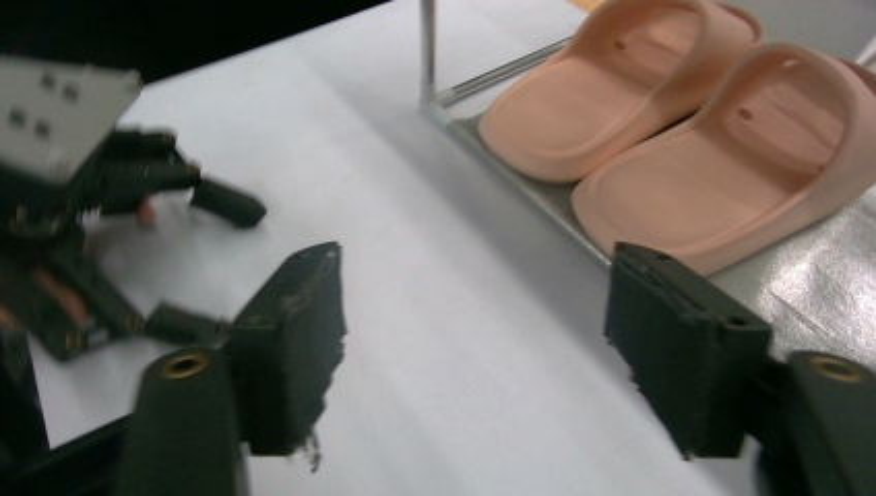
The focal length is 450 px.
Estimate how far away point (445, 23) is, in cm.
42.4
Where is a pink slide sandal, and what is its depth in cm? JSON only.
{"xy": [761, 166], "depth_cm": 27.6}
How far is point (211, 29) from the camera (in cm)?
107.9
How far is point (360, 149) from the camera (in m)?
0.328
